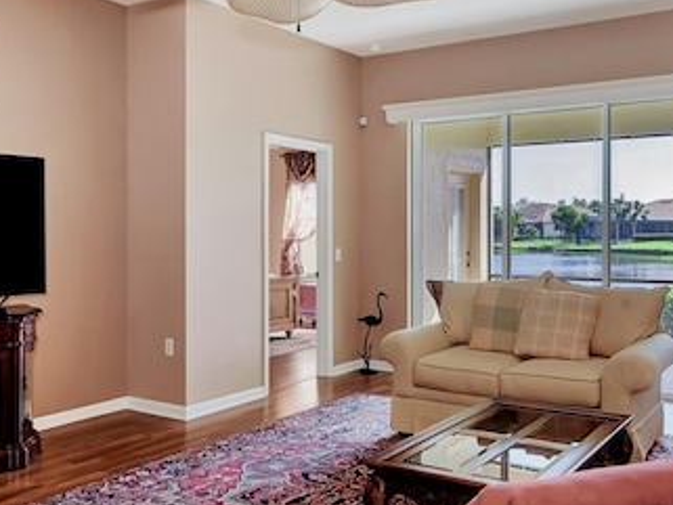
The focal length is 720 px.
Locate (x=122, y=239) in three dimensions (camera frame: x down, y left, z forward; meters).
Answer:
(-0.10, 1.56, 5.33)

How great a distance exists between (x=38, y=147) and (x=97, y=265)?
2.96 feet

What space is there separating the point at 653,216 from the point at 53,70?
14.7ft

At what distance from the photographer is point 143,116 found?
207 inches

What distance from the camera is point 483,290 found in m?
4.80

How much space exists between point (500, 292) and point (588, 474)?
12.9 feet

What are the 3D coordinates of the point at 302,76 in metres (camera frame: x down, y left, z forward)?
(-1.51, 0.28, 6.13)

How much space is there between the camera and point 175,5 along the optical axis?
16.6ft

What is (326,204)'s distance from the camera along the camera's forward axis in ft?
21.4

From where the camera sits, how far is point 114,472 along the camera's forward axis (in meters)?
3.99

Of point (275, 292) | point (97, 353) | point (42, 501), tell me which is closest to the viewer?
point (42, 501)

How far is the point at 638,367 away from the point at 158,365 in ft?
10.6

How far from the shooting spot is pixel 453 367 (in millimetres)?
4239

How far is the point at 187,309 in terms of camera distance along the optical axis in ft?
16.7

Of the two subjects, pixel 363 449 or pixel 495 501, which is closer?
pixel 495 501

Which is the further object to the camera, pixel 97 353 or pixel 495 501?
pixel 97 353

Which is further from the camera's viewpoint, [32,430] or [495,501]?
[32,430]

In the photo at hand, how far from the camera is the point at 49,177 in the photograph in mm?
4800

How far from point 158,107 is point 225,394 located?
2148mm

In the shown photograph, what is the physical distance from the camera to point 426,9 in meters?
5.35

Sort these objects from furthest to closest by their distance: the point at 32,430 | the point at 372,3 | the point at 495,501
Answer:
the point at 32,430 → the point at 372,3 → the point at 495,501

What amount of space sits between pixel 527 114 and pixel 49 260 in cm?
391

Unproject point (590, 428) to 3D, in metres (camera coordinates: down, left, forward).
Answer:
(0.80, -1.16, 3.27)
